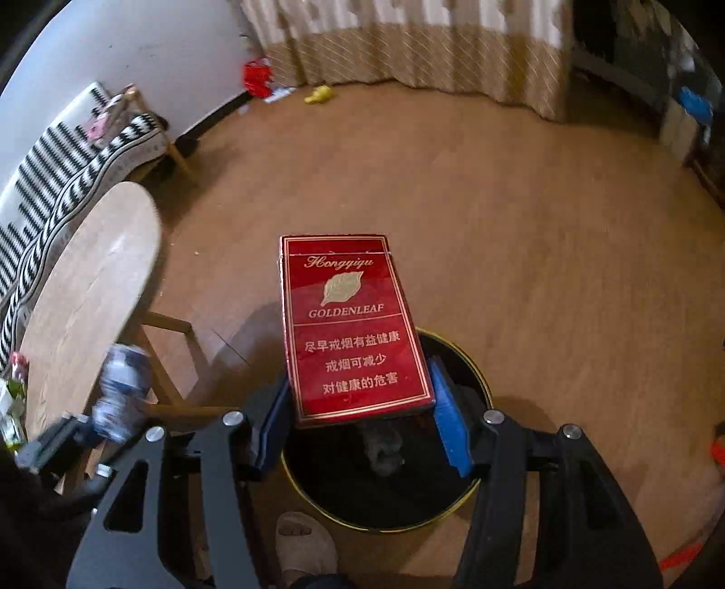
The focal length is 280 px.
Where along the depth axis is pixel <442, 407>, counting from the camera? approximately 96 mm
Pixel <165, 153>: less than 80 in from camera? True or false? true
